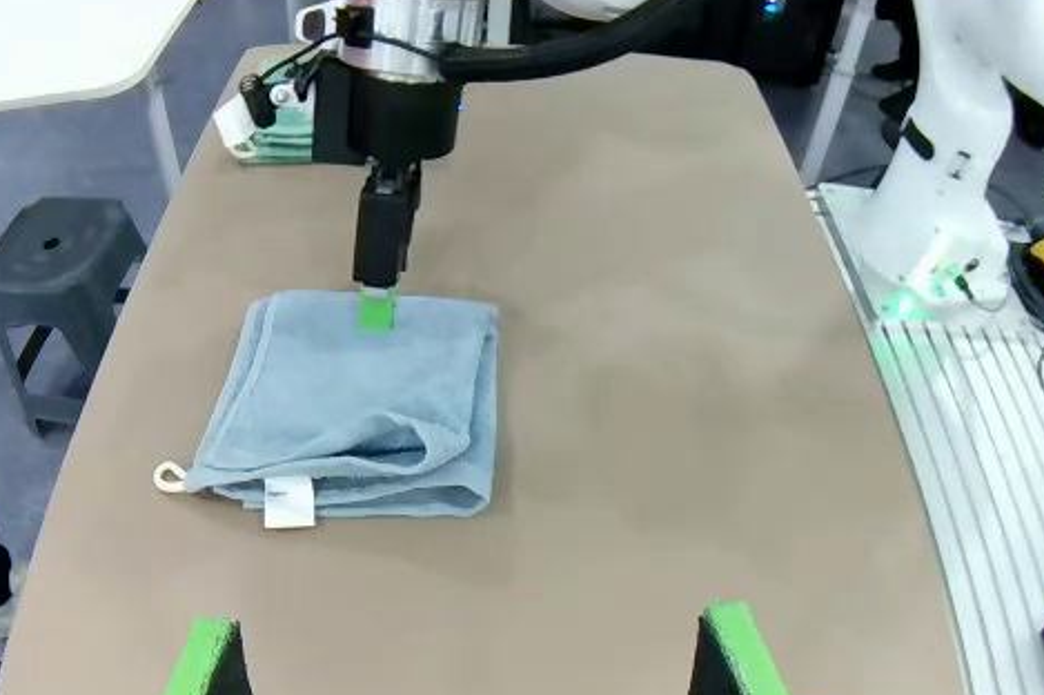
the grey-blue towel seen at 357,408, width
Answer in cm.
roughly 19 centimeters

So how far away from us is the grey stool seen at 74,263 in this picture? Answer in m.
The camera is 1.30 meters from the grey stool seen at 74,263.

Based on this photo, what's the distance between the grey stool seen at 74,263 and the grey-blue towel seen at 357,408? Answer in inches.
Around 40 inches.

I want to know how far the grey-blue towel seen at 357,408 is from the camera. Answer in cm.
Roughly 55 centimeters.

